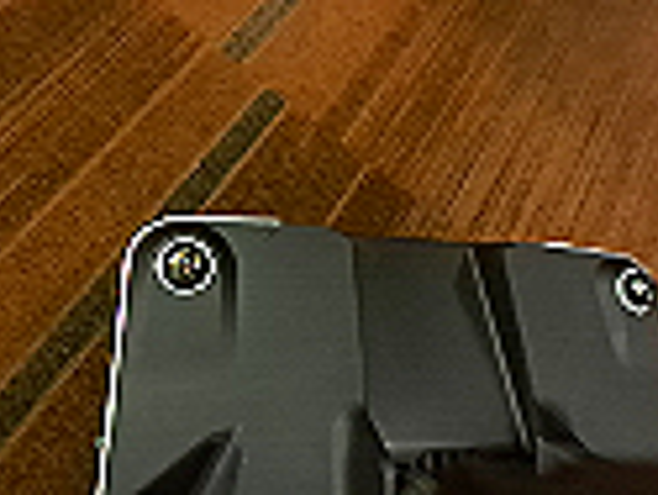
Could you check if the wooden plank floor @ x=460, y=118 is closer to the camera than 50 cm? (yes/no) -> no
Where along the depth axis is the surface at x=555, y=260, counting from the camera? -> Somewhere near 59.4 cm.
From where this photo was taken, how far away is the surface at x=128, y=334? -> It's about 41.4 cm away.
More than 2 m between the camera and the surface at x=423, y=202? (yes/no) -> no
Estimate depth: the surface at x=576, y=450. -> 49.5 cm or so.
